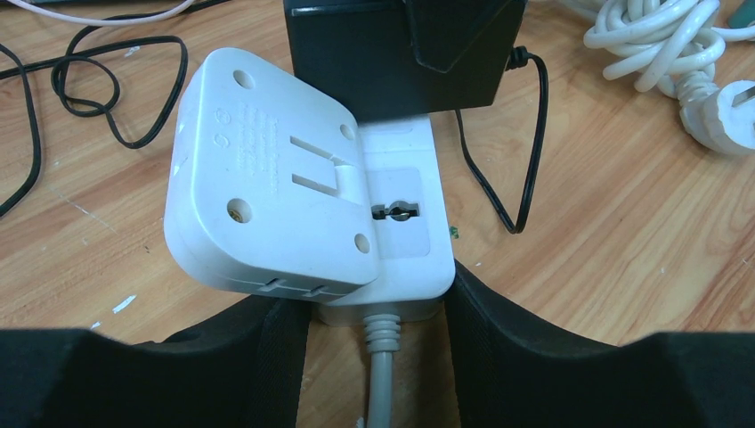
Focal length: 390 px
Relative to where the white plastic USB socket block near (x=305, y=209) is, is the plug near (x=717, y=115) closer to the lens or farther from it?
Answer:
farther
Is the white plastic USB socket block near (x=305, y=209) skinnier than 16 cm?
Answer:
yes
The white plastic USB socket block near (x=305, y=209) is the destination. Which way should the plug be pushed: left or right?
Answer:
left
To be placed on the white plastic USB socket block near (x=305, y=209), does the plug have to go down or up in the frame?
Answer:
down
